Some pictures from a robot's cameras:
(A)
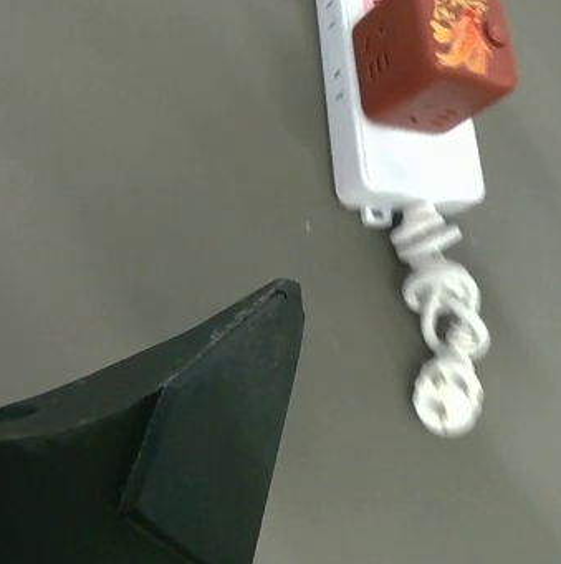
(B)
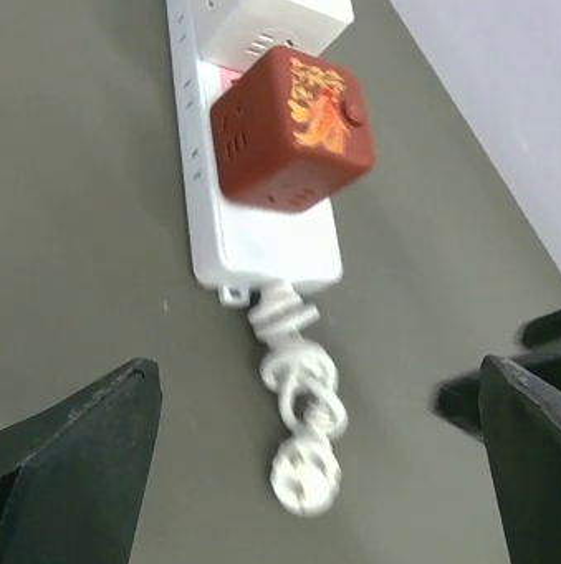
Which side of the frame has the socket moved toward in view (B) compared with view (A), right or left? left
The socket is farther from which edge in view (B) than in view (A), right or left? right
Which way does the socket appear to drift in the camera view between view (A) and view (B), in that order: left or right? left
